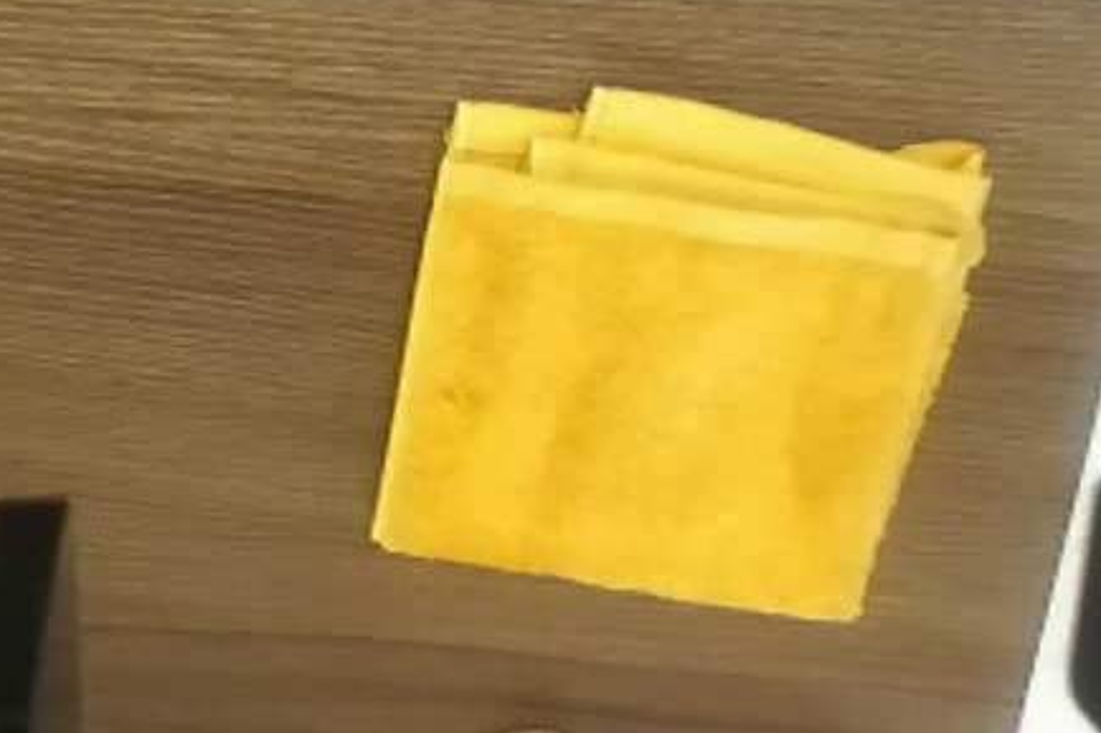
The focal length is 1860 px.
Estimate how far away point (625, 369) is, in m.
0.680
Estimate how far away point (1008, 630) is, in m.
0.708
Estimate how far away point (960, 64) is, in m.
0.638
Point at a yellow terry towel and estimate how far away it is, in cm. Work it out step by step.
Position in the image: (693, 267)
Edges: (415, 304), (934, 390)
Span in the image = √((934 − 415)² + (390 − 304)²) = 526 px
True span ≈ 18.8 cm
Distance from the camera = focal length × true span / span in the image = 1860 × 18.8 / 526 = 66.5 cm
